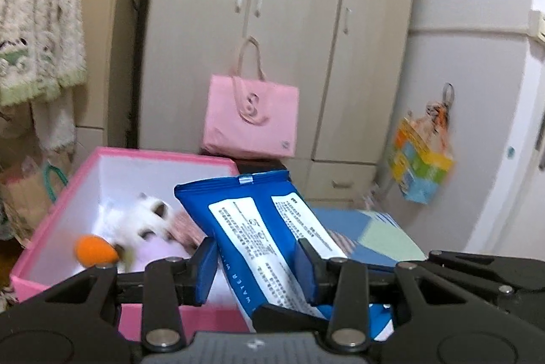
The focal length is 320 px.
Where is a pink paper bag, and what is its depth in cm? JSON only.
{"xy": [251, 117], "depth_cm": 108.5}
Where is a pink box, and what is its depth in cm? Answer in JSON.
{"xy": [112, 176], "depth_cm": 44.7}
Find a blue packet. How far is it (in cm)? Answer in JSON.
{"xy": [255, 217], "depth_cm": 17.4}
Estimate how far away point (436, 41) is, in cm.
104.0
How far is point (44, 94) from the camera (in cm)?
88.5
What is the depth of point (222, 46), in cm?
108.0
